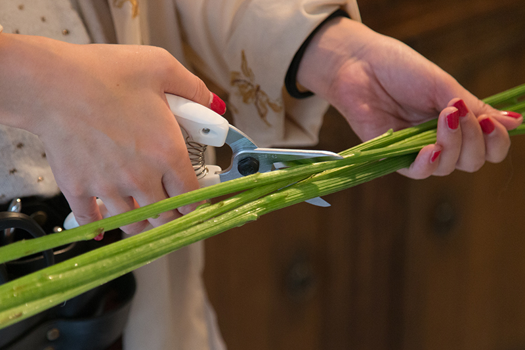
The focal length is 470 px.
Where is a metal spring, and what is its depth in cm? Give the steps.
Pixel: (197, 157)
Endpoints: (189, 137), (203, 176)
Apparent size = sqrt((203 - 189)**2 + (176 - 137)**2) = 41 px
Actual size ~ 2.6 cm
Depth = focal length * actual size / apparent size = 470 * 2.6 / 41 = 29.8 cm
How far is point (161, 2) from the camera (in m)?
0.35
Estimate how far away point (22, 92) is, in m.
0.23
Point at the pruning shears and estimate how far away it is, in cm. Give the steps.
Pixel: (239, 143)
Endpoints: (69, 214), (341, 157)
Apparent size = sqrt((341 - 69)**2 + (214 - 157)**2) = 278 px
Actual size ~ 17.0 cm
Depth = focal length * actual size / apparent size = 470 * 17.0 / 278 = 28.7 cm
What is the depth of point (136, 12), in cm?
33.0
